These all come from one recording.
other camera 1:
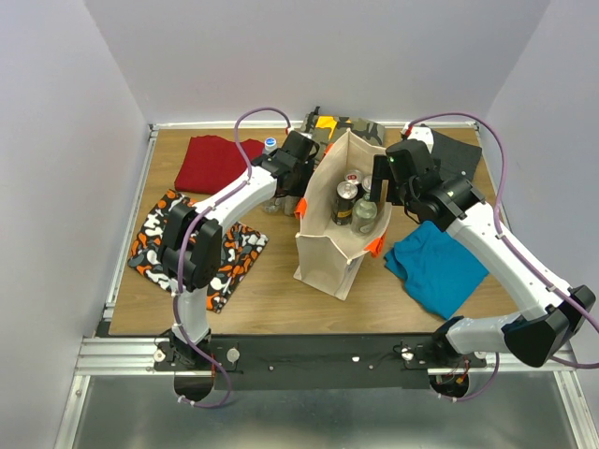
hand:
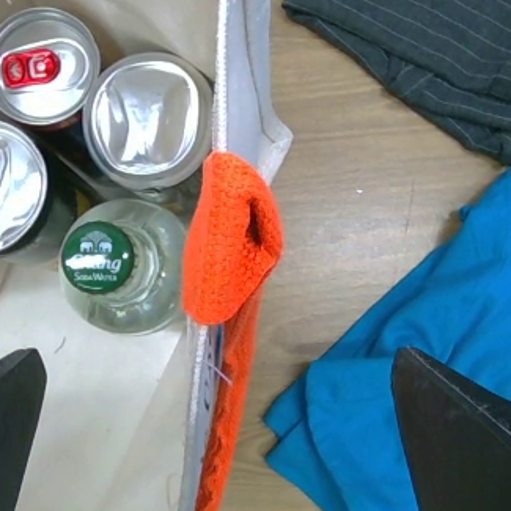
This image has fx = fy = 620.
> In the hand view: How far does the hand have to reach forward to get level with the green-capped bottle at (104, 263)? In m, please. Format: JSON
{"answer_m": 0.070}
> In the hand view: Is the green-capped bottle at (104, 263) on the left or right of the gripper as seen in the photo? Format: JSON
{"answer": "left"}
